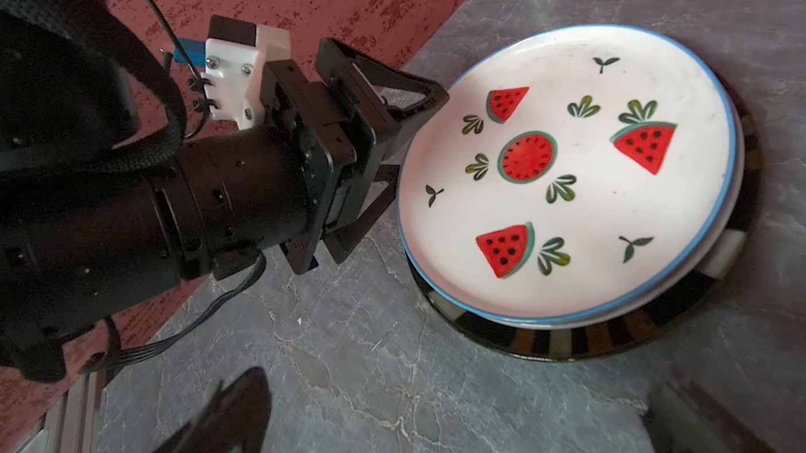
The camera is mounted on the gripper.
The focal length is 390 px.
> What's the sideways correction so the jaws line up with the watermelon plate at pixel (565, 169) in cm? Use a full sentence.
The lateral move that lines the hand up with the watermelon plate at pixel (565, 169) is 6.9 centimeters to the right.
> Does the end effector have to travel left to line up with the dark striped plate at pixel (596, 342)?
No.
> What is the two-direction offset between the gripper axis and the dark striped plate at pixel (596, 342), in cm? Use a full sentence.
The alignment correction needed for the dark striped plate at pixel (596, 342) in the gripper's own frame is 6.7 centimeters to the right and 6.3 centimeters down.
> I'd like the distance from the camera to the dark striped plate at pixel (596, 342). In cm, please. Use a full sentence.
The distance from the camera to the dark striped plate at pixel (596, 342) is 18.6 centimeters.
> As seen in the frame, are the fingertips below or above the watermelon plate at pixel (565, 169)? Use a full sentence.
In the frame, the fingertips are below the watermelon plate at pixel (565, 169).
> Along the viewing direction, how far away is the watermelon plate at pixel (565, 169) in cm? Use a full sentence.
The camera sees the watermelon plate at pixel (565, 169) at a depth of 24.4 centimeters.
